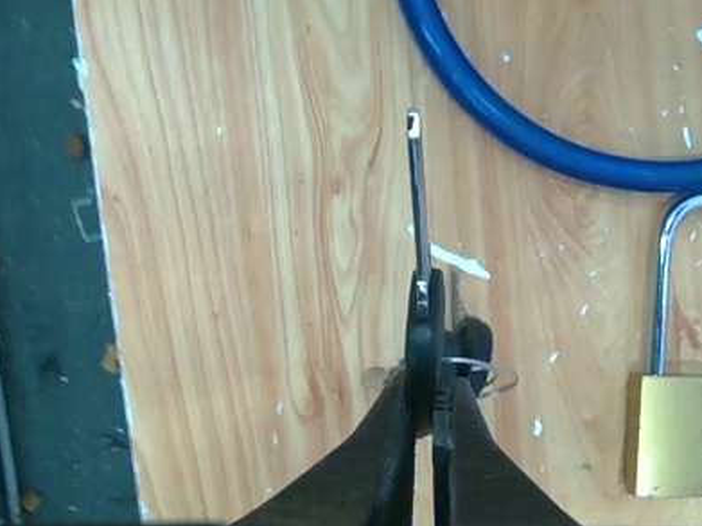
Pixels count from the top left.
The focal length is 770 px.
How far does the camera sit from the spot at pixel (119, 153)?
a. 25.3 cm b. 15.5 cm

a

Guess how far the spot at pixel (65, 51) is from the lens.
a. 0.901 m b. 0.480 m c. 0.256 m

c

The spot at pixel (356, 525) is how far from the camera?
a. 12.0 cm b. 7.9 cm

b

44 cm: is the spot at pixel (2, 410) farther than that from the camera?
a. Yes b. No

b

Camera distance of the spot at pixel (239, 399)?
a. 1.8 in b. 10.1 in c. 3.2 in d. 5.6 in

b

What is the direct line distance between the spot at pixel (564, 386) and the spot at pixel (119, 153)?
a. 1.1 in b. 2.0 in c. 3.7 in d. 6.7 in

d

